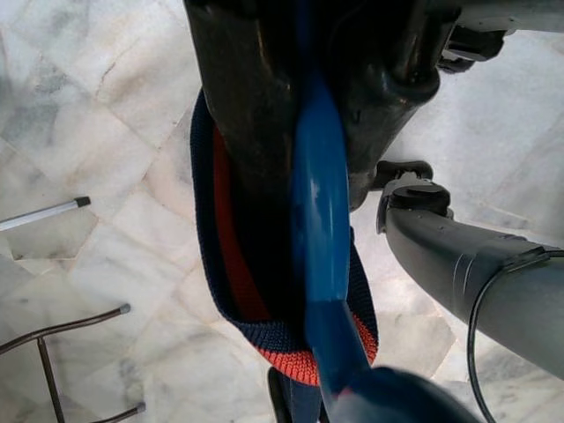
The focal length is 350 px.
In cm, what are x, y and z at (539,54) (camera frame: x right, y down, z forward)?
(52.3, -32.7, 70.7)

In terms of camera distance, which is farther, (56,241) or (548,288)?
(56,241)

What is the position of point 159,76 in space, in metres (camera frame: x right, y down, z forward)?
(-0.289, -0.327, 0.820)

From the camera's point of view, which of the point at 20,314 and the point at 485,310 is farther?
the point at 20,314

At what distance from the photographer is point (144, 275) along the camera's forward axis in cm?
100.6

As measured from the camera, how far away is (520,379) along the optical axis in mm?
981

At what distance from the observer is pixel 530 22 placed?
261mm

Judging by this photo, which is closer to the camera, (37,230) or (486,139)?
(486,139)

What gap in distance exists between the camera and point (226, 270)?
85mm

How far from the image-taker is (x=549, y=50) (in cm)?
70.2

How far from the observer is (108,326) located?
1.084 metres

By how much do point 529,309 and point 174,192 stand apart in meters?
0.819

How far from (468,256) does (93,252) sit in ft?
3.250

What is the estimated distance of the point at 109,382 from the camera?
1.168 metres

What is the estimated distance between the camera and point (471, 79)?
2.408 feet

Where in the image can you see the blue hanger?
(319, 202)

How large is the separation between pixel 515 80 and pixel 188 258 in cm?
88.3

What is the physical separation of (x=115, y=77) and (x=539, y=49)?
92.9 cm
